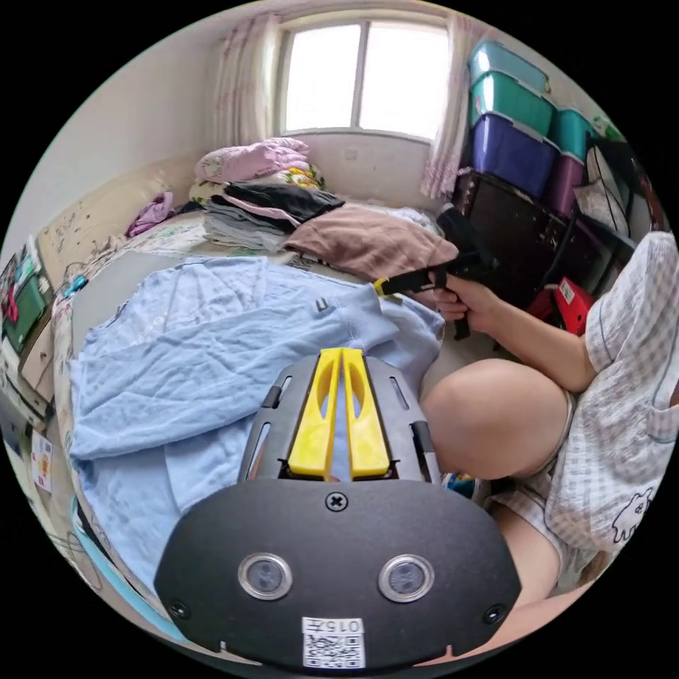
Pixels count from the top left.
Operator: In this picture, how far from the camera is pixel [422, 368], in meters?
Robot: 0.307 m.
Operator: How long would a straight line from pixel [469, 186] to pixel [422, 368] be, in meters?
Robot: 1.048 m.
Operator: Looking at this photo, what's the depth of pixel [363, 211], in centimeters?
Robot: 59.6 cm.
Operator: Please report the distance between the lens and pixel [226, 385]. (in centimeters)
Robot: 21.4 cm.
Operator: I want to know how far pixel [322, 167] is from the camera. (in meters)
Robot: 1.352 m.
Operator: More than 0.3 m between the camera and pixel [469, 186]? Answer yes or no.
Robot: Yes.
